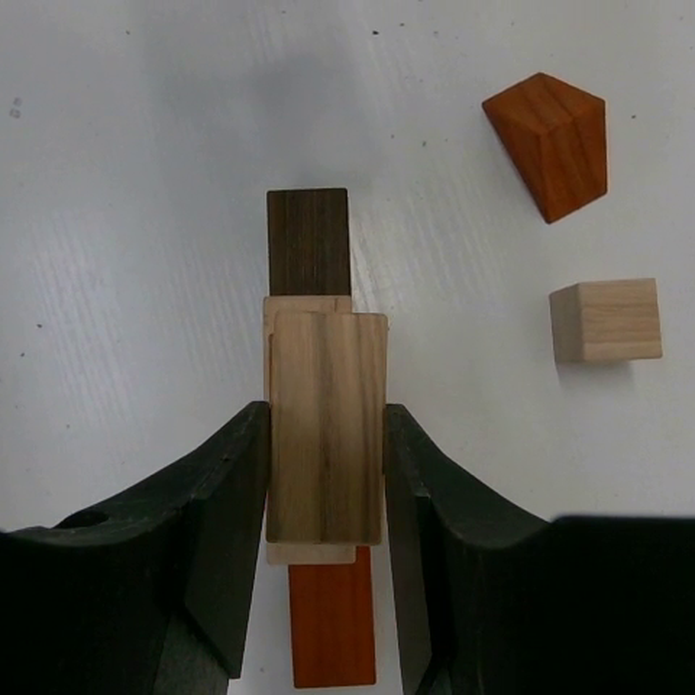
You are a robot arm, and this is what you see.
> The tan cube seen at x=604, y=322: nearer than 27 centimetres to the end effector's fingertips?
A) Yes
B) No
A) Yes
